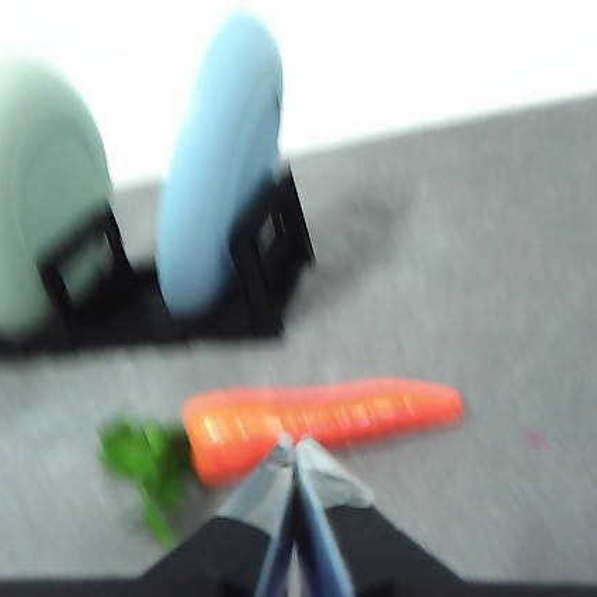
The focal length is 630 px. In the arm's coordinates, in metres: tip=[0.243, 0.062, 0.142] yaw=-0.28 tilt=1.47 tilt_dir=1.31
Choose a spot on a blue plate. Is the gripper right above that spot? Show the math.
Blue plate: at (226, 148)
Spot straight below the gripper: below the picture
Error right in the picture ≈ -0.034 m
Error up in the picture ≈ 0.259 m
Picture right, in the arm's axes = (cos(yaw), sin(yaw)) = (cos(-0.28), sin(-0.28)) = (0.961, -0.276)
Picture up, in the arm's axes = (-sin(yaw), cos(yaw)) = (0.276, 0.961)
Move = error right × picture right + error up × picture up = -0.034 × (0.961, -0.276) + 0.259 × (0.276, 0.961) = (0.039, 0.258) m
Target = tip + move = (0.243, 0.062) + (0.039, 0.258) = (0.282, 0.320) m
Distance to move = √(0.039² + 0.258²) = 0.261 m
Lined up (within 0.02 m)? 0.261 ≥ 0.02, so no
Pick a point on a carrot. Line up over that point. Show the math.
Carrot: at (233, 424)
Spot straight below the gripper: below the picture
Error right in the picture ≈ -0.051 m
Error up in the picture ≈ 0.148 m
Picture right, in the arm's axes = (cos(yaw), sin(yaw)) = (cos(-0.28), sin(-0.28)) = (0.961, -0.276)
Picture up, in the arm's axes = (-sin(yaw), cos(yaw)) = (0.276, 0.961)
Move = error right × picture right + error up × picture up = -0.051 × (0.961, -0.276) + 0.148 × (0.276, 0.961) = (-0.008, 0.156) m
Target = tip + move = (0.243, 0.062) + (-0.008, 0.156) = (0.235, 0.218) m
Distance to move = √((-0.008)² + 0.156²) = 0.156 m
Lined up before moving (within 0.02 m)? 0.156 ≥ 0.02, so no
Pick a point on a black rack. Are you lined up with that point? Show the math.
Black rack: at (124, 312)
Spot straight below the gripper: below the picture
Error right in the picture ≈ -0.159 m
Error up in the picture ≈ 0.346 m
Picture right, in the arm's axes = (cos(yaw), sin(yaw)) = (cos(-0.28), sin(-0.28)) = (0.961, -0.276)
Picture up, in the arm's axes = (-sin(yaw), cos(yaw)) = (0.276, 0.961)
Move = error right × picture right + error up × picture up = -0.159 × (0.961, -0.276) + 0.346 × (0.276, 0.961) = (-0.057, 0.376) m
Target = tip + move = (0.243, 0.062) + (-0.057, 0.376) = (0.186, 0.438) m
Distance to move = √((-0.057)² + 0.376²) = 0.380 m
Lined up (within 0.02 m)? 0.380 ≥ 0.02, so no
